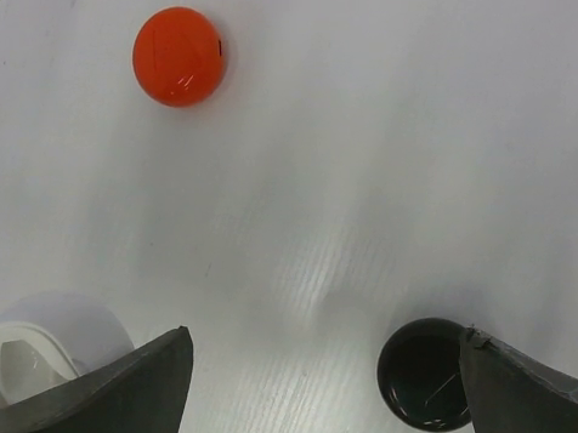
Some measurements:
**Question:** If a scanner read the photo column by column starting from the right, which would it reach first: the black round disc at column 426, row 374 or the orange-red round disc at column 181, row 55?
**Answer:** the black round disc

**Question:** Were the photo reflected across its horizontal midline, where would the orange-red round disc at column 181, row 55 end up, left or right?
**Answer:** left

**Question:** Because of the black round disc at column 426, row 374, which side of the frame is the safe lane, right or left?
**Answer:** left

